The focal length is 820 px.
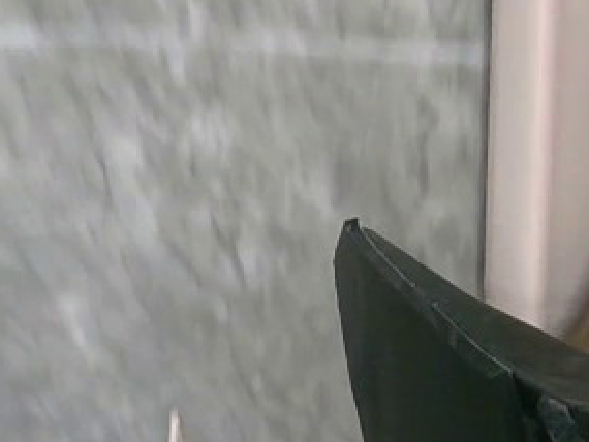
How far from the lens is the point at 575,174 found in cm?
36.2

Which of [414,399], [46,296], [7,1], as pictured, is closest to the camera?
[414,399]

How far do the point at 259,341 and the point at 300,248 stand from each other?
45 millimetres

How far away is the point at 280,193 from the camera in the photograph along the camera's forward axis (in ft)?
1.143

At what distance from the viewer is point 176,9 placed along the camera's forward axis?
0.316 metres

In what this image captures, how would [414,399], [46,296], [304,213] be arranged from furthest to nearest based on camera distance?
[304,213] > [46,296] > [414,399]

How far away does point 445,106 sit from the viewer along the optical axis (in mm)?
363

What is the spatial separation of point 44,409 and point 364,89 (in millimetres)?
191

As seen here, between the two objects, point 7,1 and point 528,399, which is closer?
point 528,399

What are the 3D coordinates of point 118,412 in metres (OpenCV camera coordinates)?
(-0.075, 0.082, 0.349)

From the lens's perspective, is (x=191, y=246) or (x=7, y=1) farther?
(x=191, y=246)

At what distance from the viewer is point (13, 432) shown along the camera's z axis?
336mm

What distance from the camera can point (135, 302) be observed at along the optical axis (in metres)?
0.340

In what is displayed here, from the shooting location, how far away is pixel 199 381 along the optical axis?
358 mm

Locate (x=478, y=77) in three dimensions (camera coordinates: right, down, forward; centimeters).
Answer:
(7.9, -6.3, 36.5)

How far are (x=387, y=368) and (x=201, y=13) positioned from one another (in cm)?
23.1

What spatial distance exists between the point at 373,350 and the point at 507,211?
253 millimetres

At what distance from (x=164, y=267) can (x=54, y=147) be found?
68mm

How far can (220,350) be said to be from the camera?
357mm

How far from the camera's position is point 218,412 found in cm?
36.4

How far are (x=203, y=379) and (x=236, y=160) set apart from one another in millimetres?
97

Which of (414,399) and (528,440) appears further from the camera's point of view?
(414,399)

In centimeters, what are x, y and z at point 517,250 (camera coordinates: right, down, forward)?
(9.3, 1.2, 36.7)
